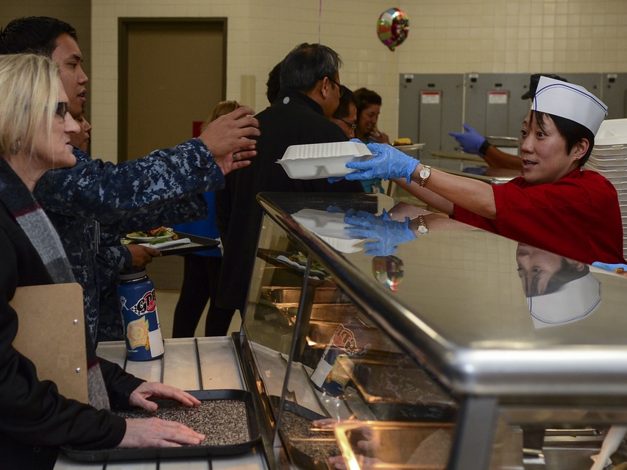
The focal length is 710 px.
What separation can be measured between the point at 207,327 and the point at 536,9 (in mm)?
5104

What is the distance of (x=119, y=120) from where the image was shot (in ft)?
22.9

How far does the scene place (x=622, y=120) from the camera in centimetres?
305

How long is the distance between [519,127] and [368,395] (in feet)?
19.6

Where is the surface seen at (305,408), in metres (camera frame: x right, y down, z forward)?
(-0.02, 0.33, 1.34)

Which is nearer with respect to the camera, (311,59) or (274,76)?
(311,59)

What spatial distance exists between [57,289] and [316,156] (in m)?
0.85

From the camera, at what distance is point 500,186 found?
2.06 metres

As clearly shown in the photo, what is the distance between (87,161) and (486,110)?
5.67 meters

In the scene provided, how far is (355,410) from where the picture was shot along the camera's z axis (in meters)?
1.28

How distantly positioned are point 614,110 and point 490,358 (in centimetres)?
678

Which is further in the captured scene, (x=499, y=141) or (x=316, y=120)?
(x=499, y=141)

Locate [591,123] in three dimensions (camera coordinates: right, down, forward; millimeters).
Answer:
(869, -350, 2227)

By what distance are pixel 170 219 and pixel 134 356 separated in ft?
1.35

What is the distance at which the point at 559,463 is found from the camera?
1163mm

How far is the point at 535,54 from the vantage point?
23.1 feet

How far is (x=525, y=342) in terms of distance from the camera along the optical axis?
609 millimetres

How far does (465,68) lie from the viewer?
282 inches

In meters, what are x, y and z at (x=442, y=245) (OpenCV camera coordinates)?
(0.22, 0.02, 1.23)

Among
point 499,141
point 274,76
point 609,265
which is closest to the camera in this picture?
point 609,265

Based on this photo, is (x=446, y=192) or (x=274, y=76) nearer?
(x=446, y=192)

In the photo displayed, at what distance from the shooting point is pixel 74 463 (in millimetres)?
1246

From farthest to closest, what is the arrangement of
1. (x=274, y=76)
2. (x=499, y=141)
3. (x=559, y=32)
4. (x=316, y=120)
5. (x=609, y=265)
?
1. (x=559, y=32)
2. (x=499, y=141)
3. (x=274, y=76)
4. (x=316, y=120)
5. (x=609, y=265)
